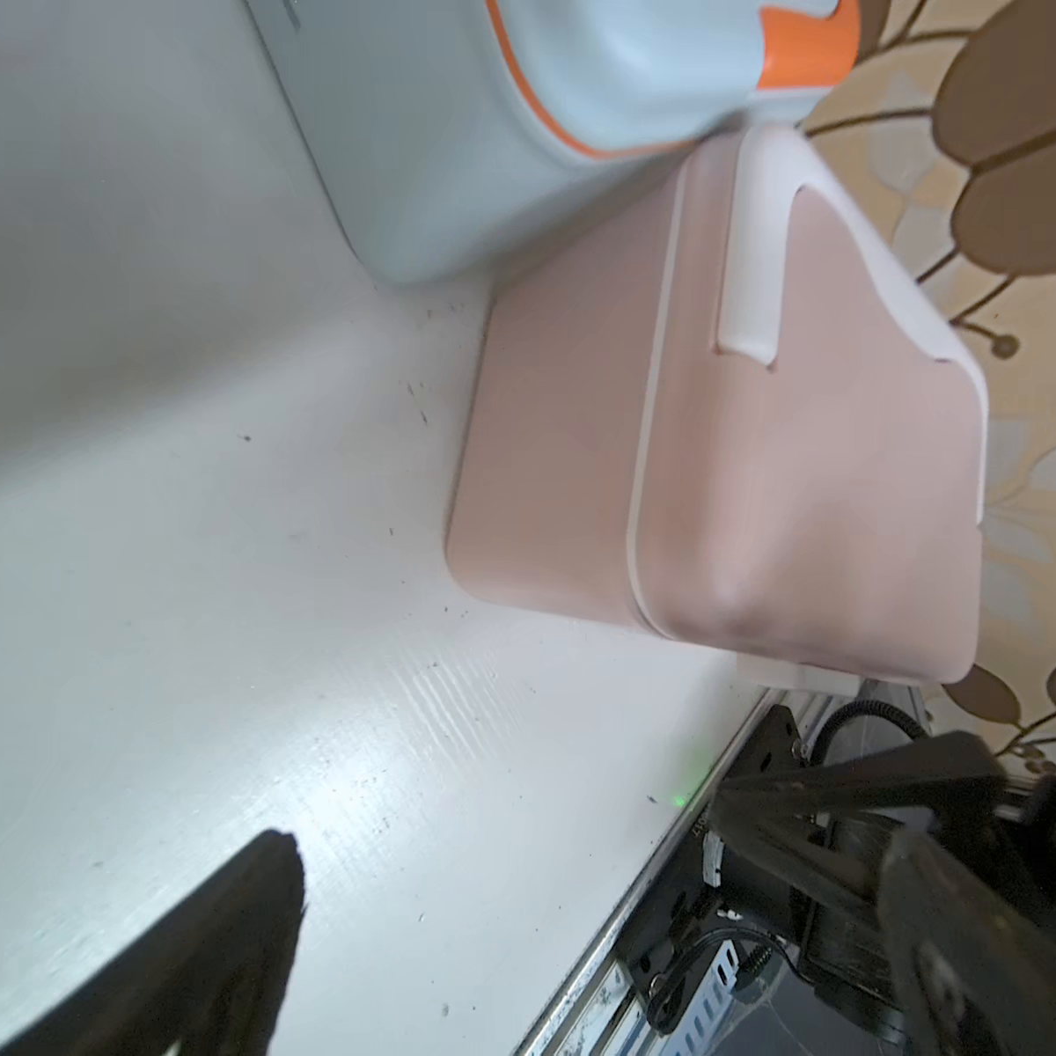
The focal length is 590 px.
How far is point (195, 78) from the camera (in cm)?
20.6
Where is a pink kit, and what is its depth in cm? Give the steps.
Pixel: (722, 467)
Endpoints: (701, 643), (799, 134)
Span in the image = √((799 - 701)² + (643 - 134)²) = 518 px
Actual span ≈ 14.6 cm
Distance from the camera = focal length × actual span / span in the image = 590 × 14.6 / 518 = 16.6 cm
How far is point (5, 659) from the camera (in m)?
0.172
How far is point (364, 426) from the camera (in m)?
0.242
